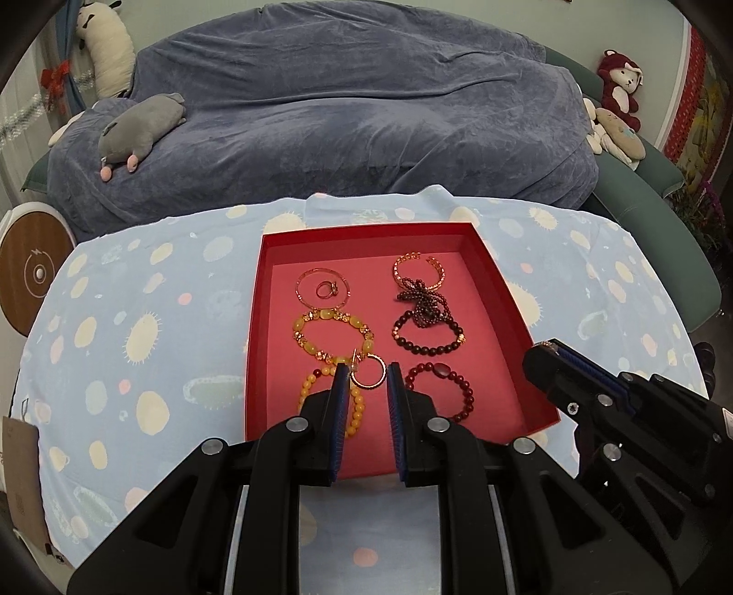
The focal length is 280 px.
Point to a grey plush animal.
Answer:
(137, 131)

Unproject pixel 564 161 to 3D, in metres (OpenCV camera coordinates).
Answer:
(0.760, -0.526, 0.797)

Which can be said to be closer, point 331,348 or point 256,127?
point 331,348

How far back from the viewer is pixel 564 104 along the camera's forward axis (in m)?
0.805

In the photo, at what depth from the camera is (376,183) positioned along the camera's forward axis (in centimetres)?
80.8

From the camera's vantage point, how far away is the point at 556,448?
0.657 feet

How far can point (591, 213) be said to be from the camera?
88.3 cm

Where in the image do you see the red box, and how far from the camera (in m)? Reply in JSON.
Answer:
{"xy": [504, 292], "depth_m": 0.258}

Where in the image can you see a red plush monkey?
(619,87)

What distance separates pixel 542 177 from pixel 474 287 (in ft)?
2.729

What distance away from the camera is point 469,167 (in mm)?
791

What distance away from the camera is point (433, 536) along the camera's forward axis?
0.162 metres

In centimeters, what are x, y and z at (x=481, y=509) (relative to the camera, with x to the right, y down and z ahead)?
(2.5, 4.7, 4.5)

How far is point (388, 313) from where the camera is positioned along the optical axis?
29.0 centimetres

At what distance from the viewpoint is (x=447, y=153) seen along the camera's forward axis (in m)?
0.761

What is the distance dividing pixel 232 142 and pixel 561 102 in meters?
1.348

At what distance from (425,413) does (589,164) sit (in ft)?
4.321

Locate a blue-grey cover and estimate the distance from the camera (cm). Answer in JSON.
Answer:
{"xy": [342, 114], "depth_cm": 75.9}

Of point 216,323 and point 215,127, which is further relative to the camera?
point 215,127

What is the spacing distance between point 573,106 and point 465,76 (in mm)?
541

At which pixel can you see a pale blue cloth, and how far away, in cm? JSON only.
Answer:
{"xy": [151, 328], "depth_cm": 25.8}

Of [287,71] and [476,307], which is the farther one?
[287,71]
